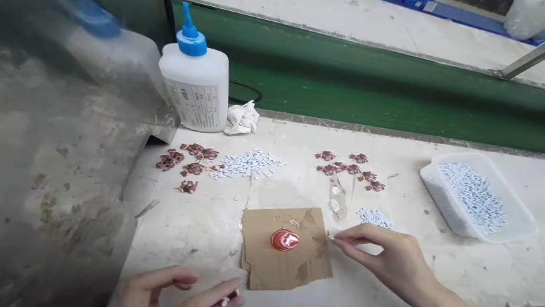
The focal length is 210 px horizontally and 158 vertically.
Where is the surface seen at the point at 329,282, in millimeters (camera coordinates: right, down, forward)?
(80, 239, 264)

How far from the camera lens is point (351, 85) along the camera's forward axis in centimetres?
54.9

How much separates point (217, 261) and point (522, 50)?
148.3 centimetres

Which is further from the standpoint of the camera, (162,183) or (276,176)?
(276,176)

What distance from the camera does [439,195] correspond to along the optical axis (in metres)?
0.383

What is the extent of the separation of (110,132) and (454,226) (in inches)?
21.00

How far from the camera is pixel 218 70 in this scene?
0.261 m

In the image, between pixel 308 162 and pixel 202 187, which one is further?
pixel 308 162

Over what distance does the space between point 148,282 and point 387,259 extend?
241mm

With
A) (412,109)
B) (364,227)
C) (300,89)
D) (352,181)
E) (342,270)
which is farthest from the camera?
(412,109)

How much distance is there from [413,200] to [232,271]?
1.180 feet

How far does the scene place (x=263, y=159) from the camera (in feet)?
1.197

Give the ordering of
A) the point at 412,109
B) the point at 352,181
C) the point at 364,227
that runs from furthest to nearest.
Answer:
the point at 412,109 > the point at 352,181 > the point at 364,227

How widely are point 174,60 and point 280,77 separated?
31.0 cm

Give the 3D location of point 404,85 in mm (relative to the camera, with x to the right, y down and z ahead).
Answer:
(354, -235, 606)

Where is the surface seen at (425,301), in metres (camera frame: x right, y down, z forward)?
(0.158, 0.200, 0.185)

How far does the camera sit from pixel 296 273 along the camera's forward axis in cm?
26.4

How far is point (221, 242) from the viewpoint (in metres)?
0.275

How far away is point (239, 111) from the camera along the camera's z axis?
1.178 feet

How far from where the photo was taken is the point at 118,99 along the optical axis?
0.189 m

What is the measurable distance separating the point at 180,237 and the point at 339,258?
0.234 meters

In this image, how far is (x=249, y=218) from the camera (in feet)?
0.990
